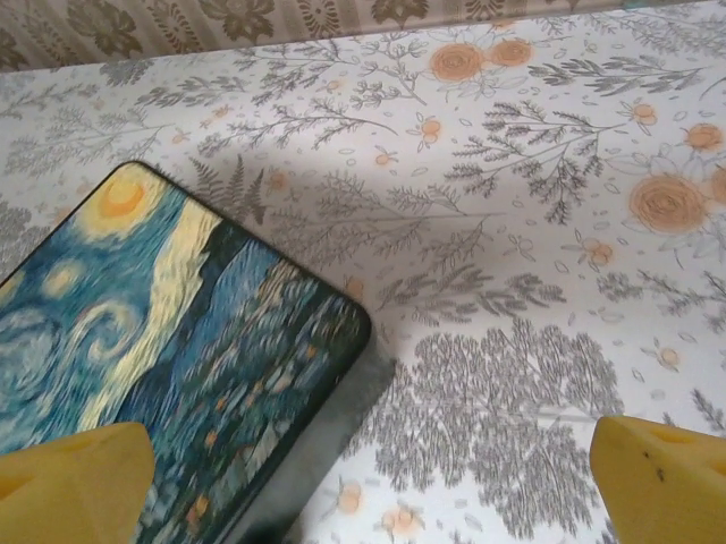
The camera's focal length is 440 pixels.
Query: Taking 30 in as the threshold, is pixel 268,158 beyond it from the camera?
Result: no
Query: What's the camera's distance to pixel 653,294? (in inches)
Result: About 9.5 in.
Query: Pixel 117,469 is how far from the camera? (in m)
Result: 0.083 m.
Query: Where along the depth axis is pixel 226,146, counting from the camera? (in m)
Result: About 0.351 m.
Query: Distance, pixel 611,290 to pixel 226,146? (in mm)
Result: 292 mm
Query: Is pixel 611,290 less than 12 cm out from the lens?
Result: no
